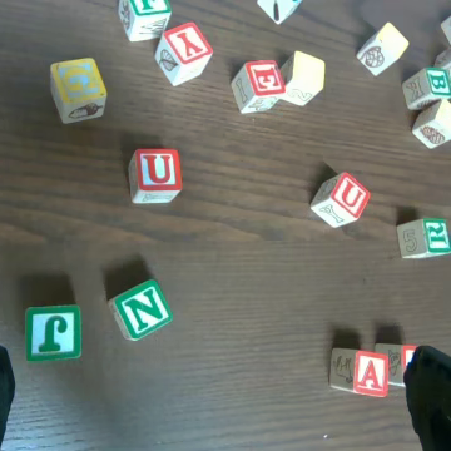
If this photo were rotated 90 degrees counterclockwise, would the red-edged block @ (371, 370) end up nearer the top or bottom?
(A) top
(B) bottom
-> A
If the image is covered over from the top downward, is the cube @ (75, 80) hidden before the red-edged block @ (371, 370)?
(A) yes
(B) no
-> A
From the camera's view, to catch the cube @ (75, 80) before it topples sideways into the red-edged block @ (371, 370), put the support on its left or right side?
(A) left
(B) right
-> B
